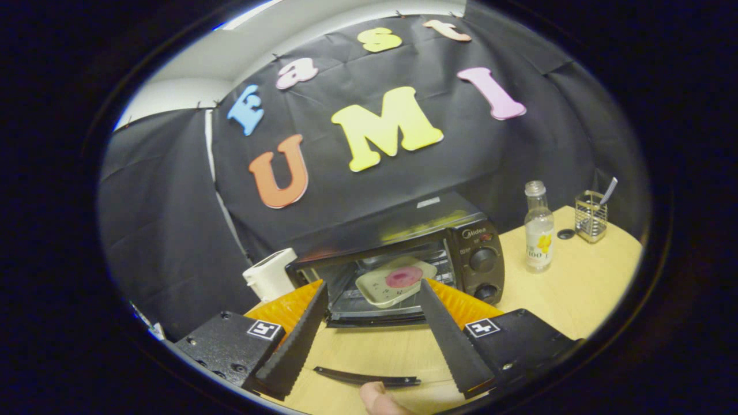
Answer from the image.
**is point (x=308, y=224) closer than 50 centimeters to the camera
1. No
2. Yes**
1

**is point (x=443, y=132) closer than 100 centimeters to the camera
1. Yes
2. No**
1

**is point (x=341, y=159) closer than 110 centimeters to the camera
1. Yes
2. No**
1

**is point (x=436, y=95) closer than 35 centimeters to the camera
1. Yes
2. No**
2

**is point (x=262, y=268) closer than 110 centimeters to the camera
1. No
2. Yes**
2

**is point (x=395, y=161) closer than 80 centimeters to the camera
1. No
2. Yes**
2

